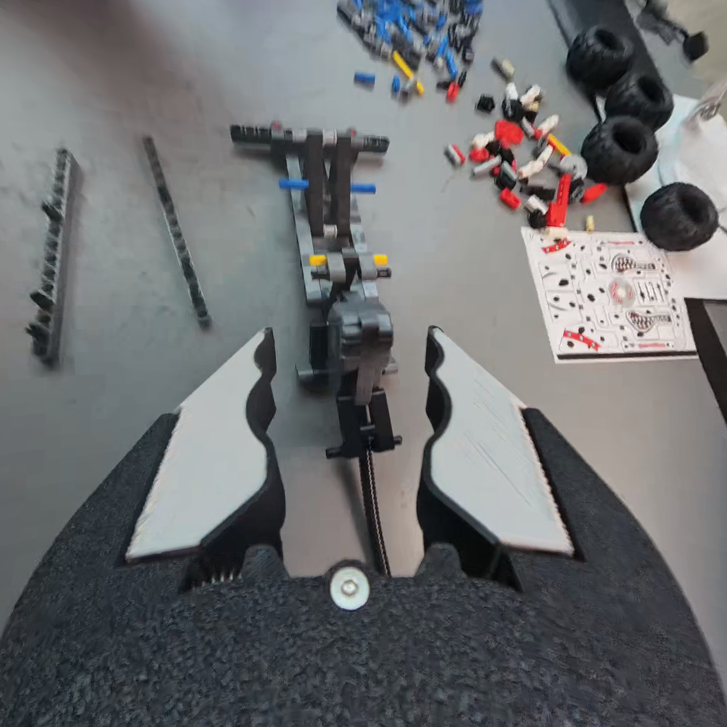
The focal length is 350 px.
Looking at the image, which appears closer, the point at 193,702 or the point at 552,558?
the point at 193,702

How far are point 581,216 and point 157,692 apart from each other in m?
0.35

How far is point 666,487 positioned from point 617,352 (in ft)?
0.31

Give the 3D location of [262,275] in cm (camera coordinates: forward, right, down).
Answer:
(20.1, -6.0, -5.1)

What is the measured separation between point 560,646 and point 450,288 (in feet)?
0.69

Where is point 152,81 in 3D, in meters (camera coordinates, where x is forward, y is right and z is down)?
(0.216, -0.135, -0.179)

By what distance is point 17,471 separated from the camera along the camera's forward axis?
14.7cm

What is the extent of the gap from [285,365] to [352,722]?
6.41 inches

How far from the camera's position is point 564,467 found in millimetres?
77

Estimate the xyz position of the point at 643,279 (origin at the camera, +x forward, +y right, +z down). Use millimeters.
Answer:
(281, 220, -66)

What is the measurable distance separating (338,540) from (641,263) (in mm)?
309

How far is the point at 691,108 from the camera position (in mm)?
363

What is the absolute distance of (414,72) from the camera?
0.922ft

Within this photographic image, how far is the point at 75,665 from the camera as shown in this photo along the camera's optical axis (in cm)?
4.5

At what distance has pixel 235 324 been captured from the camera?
0.19 metres

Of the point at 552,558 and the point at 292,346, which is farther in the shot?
the point at 292,346

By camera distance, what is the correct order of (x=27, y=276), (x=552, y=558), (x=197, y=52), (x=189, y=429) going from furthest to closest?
1. (x=197, y=52)
2. (x=27, y=276)
3. (x=189, y=429)
4. (x=552, y=558)

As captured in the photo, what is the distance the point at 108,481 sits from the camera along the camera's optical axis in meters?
0.07

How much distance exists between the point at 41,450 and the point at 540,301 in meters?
0.30

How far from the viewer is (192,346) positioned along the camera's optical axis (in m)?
0.18

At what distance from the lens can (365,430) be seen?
0.16 metres

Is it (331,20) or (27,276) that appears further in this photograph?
(331,20)

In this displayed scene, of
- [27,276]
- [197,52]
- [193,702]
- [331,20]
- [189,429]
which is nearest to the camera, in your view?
[193,702]
